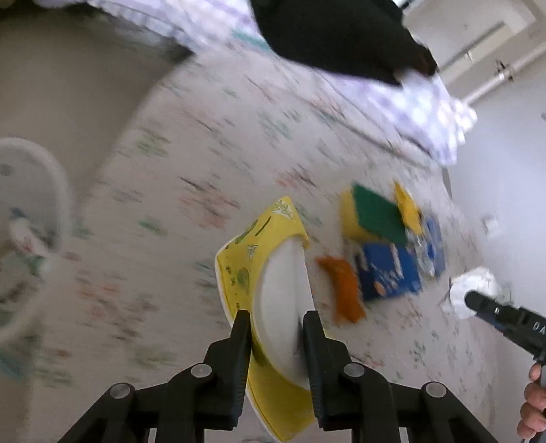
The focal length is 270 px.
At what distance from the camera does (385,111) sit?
370mm

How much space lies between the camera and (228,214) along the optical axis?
0.23 meters

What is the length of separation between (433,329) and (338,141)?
309mm

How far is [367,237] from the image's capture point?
287 mm

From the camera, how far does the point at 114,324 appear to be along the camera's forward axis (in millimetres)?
149

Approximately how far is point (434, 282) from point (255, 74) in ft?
1.35

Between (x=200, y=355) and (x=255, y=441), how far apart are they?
0.259ft

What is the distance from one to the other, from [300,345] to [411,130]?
399 mm

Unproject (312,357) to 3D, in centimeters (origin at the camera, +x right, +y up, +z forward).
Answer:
(1.4, -4.8, 8.6)

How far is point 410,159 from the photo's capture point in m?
0.42

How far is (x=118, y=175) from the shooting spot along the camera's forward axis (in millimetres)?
199

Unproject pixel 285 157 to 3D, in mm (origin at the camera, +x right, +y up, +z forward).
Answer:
(14, 72, 298)

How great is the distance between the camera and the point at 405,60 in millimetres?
316

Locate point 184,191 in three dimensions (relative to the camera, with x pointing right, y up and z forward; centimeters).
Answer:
(-7.4, 2.6, 21.9)

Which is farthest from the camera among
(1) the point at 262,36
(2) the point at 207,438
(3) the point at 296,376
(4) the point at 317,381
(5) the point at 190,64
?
(1) the point at 262,36

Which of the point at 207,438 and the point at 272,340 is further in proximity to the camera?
the point at 207,438

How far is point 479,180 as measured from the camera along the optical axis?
1.20 metres

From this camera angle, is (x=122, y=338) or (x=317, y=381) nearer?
(x=317, y=381)

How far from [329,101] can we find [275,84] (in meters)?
0.08

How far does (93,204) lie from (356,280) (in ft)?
0.79

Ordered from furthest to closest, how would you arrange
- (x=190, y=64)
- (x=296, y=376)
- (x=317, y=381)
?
(x=190, y=64) > (x=296, y=376) > (x=317, y=381)

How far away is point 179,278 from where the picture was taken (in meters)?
0.18

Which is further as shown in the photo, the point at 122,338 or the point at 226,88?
the point at 226,88
